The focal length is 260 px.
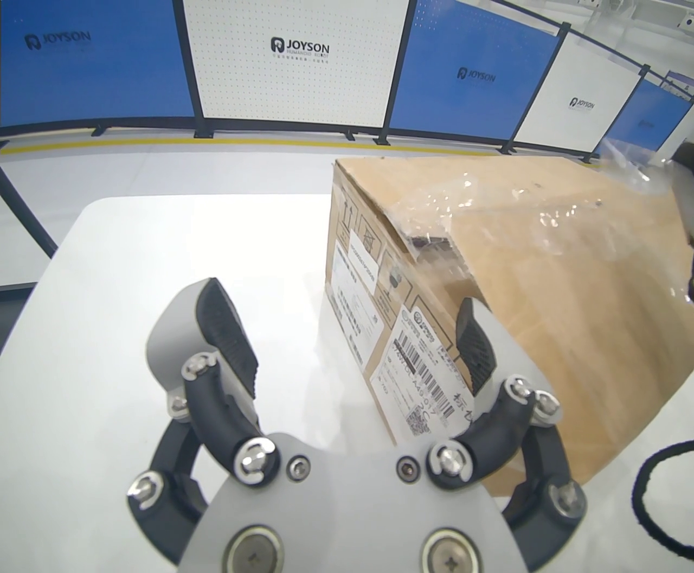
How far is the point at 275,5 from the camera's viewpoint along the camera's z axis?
1504 millimetres

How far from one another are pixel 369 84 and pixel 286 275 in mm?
2335

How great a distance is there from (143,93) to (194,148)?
1.516ft

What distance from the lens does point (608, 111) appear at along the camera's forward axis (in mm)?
2665

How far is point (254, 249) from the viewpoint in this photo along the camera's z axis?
1.187 ft

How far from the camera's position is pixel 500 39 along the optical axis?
1.961 m

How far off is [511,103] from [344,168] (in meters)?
3.204

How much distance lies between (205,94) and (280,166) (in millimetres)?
750

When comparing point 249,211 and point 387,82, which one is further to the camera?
point 387,82

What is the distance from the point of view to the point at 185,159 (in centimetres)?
169.9

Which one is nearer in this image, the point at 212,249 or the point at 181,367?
the point at 181,367

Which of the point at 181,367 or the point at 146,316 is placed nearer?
the point at 181,367

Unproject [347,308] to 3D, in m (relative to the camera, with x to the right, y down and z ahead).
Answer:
(-0.005, 0.021, 0.258)

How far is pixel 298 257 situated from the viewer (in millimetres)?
365

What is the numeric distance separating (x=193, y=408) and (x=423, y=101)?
9.227 ft

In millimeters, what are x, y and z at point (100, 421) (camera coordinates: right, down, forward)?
(-215, 114, 204)

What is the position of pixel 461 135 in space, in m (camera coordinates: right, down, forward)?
(1.091, -1.533, 2.572)

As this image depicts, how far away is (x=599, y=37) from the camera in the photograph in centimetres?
219.7

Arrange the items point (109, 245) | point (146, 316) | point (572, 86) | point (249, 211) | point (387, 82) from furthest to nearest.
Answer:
point (572, 86), point (387, 82), point (249, 211), point (109, 245), point (146, 316)

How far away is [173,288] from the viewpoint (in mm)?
300

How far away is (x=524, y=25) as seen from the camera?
1.901 metres

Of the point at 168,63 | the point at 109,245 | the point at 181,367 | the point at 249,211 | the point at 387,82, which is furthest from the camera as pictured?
the point at 387,82

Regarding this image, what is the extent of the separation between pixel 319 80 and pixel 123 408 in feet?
7.823
